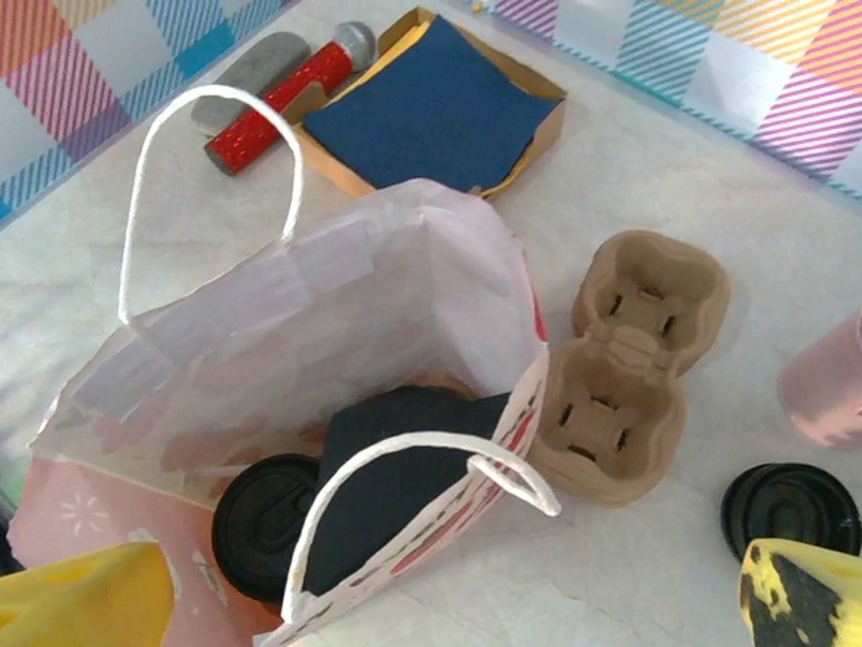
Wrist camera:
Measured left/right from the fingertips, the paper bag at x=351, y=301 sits 5.5 centimetres to the left.
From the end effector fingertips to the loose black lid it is 43.2 centimetres.
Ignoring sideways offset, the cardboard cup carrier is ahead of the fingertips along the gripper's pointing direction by 30.8 centimetres.
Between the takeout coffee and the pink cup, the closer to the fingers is the takeout coffee.
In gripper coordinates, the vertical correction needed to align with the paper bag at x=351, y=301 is 4.4 centimetres down.
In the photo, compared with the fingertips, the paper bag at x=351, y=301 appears higher.
